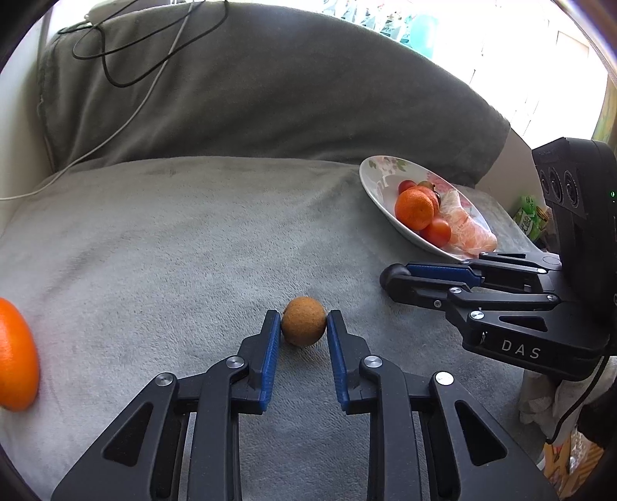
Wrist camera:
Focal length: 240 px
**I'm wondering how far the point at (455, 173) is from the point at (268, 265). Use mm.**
Approx. 435 millimeters.

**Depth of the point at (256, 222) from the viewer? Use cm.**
Approx. 18.3 centimeters.

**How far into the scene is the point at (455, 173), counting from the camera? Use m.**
Approx. 0.385 meters.

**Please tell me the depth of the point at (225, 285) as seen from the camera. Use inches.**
Approx. 5.6 inches.

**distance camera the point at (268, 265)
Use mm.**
Approx. 159 millimeters.

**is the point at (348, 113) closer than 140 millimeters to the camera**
No.

